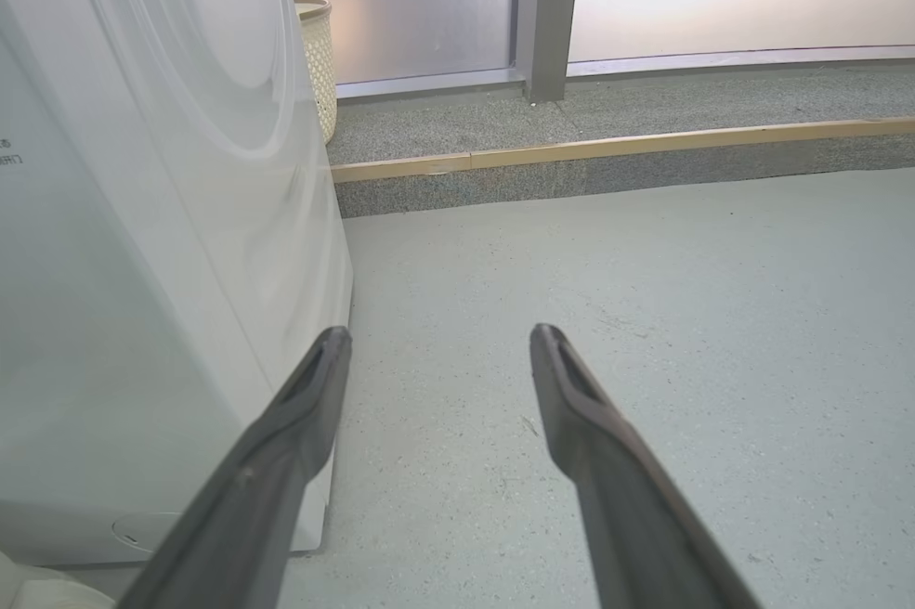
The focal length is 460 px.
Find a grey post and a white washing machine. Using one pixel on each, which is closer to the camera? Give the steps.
Grey post: at (551, 16), depth ≈ 94.9 cm
White washing machine: at (101, 268), depth ≈ 21.0 cm
Comparison: 21.0 < 94.9
Closer to the camera: white washing machine
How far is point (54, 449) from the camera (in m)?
0.294
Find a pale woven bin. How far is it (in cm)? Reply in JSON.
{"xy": [312, 6], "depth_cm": 78.8}
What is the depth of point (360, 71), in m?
1.068
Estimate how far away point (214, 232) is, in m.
0.287
